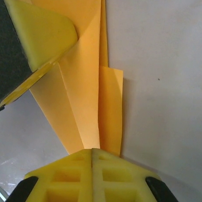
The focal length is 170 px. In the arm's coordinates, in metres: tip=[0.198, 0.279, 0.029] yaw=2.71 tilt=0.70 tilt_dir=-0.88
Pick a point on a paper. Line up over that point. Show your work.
Paper: pixel (86, 87)
Where the gripper would land: (108, 146)
Error right in the picture ≈ -0.017 m
Error up in the picture ≈ 0.035 m
Picture right, in the arm's axes = (cos(yaw), sin(yaw)) = (cos(2.71), sin(2.71)) = (-0.908, 0.418)
Picture up, in the arm's axes = (-sin(yaw), cos(yaw)) = (-0.418, -0.908)
Move = error right × picture right + error up × picture up = -0.017 × (-0.908, 0.418) + 0.035 × (-0.418, -0.908) = (0.001, -0.039) m
Target = tip + move = (0.198, 0.279) + (0.001, -0.039) = (0.199, 0.240) m
Length of the move = √(0.001² + (-0.039)²) = 0.039 m
Lined up before moving (within 0.02 m)? 0.039 ≥ 0.02, so no
